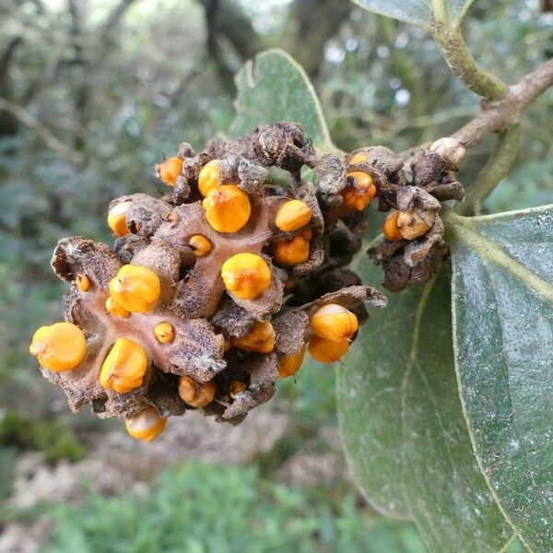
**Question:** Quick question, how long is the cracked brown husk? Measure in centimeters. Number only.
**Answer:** 5.8

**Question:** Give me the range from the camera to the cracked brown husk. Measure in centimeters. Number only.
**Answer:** 12.1

